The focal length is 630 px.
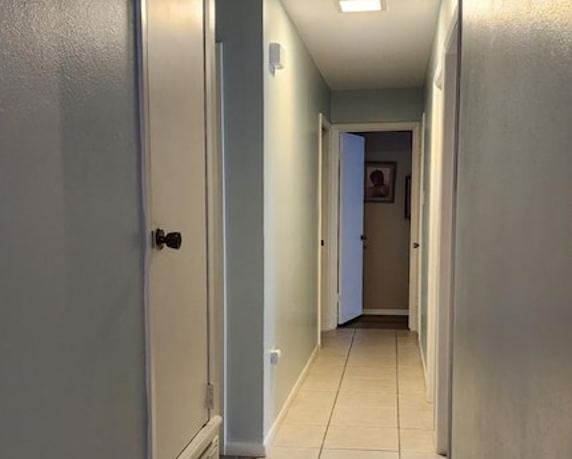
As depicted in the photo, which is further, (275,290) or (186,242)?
(275,290)

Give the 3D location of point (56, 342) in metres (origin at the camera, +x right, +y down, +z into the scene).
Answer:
(-0.45, 0.22, 1.22)

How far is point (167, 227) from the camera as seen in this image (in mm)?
1763

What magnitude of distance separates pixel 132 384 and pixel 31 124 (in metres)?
0.72

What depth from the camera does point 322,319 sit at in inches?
237

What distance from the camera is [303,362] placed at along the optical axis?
4.41 metres

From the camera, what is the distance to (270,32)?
316 centimetres

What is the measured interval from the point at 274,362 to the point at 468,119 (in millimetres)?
1753

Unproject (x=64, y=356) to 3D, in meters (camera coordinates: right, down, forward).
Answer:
(-0.44, 0.25, 1.25)

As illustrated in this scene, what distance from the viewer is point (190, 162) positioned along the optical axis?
1.96 metres

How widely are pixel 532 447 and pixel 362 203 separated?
18.1 ft

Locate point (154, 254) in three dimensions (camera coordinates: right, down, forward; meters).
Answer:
(-0.35, 0.07, 1.67)

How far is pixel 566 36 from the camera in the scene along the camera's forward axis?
100 cm

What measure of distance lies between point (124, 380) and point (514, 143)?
105 centimetres

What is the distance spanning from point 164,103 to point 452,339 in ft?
4.61

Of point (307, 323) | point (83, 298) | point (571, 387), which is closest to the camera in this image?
point (571, 387)

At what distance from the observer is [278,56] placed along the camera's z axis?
319 centimetres

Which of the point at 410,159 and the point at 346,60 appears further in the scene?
the point at 410,159

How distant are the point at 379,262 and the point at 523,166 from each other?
578 centimetres

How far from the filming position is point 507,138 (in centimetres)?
143

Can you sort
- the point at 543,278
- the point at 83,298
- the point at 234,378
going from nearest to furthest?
1. the point at 543,278
2. the point at 83,298
3. the point at 234,378

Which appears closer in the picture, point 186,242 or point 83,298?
point 83,298

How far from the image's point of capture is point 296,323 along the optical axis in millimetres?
4100
